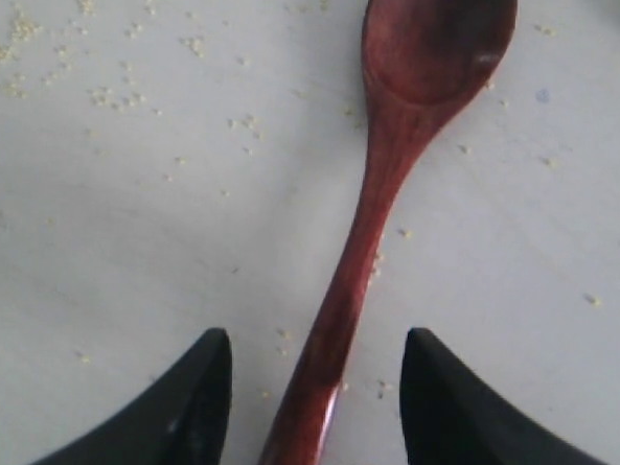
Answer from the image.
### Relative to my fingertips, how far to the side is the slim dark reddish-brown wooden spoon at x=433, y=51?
right by 3 centimeters

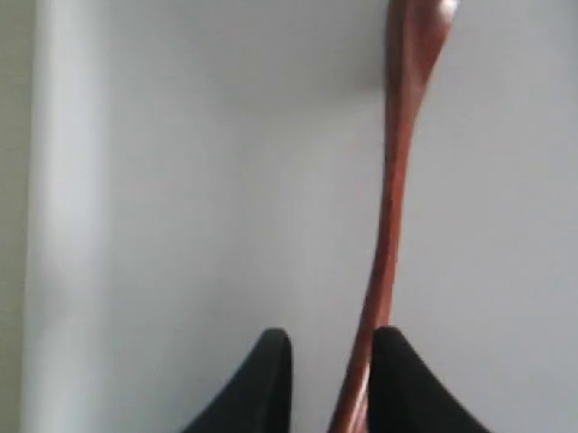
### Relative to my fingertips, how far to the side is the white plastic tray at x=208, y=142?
left by 4 centimeters

